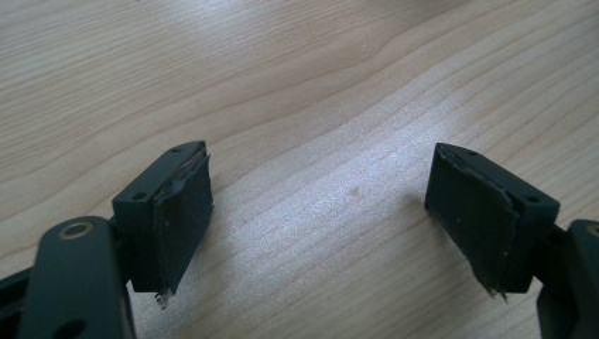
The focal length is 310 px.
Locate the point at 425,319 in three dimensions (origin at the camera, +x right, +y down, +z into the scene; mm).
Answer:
(39, 46, 92)

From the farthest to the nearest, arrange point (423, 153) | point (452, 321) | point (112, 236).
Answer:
point (423, 153) → point (452, 321) → point (112, 236)

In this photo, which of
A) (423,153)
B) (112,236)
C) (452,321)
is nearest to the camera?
(112,236)

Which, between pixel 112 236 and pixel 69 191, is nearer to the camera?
pixel 112 236

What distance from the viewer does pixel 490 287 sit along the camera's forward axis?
75mm

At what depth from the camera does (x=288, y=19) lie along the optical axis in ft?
0.468

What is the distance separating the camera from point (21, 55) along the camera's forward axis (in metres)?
0.131

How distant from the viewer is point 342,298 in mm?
94

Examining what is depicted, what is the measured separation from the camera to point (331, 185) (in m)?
0.109

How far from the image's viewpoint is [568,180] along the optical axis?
10.9 centimetres

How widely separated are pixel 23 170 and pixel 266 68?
0.098m

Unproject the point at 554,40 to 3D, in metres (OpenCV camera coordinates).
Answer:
(0.117, -0.059, 0.139)

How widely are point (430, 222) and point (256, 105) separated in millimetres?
78

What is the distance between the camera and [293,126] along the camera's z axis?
118mm

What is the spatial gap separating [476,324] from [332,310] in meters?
0.044

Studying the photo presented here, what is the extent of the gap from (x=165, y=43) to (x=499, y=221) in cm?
14.1

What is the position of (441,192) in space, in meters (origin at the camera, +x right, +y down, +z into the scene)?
(0.042, 0.007, 0.090)

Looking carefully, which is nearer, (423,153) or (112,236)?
(112,236)

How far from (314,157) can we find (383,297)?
0.171ft

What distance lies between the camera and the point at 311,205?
0.349 feet

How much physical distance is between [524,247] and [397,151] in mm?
55

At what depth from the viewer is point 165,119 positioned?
0.119 meters

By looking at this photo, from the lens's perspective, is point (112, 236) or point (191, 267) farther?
point (191, 267)
